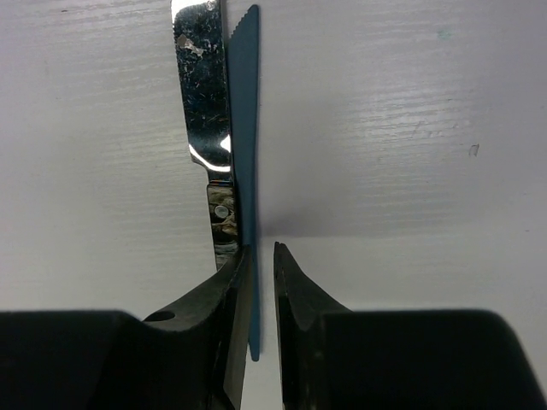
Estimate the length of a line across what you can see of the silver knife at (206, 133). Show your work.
Physical size ≈ 1.7 cm
Opposite edges: (188, 135), (230, 131)
Apparent size = √((230 − 188)² + (135 − 131)²) = 42 px
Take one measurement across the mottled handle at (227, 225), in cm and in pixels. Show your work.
Physical size ≈ 1.2 cm
Opposite edges: (211, 227), (237, 224)
Apparent size = √((237 − 211)² + (227 − 224)²) = 26 px
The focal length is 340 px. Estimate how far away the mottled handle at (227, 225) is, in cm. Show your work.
Distance from the camera = focal length × physical size ÷ apparent size = 340 × 1.2 ÷ 26 = 15.7 cm
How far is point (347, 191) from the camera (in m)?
0.146
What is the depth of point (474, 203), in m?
0.144
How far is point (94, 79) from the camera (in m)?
0.127
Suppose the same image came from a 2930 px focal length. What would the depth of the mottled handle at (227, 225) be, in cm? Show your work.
Distance from the camera = focal length × physical size ÷ apparent size = 2930 × 1.2 ÷ 26 = 135.2 cm
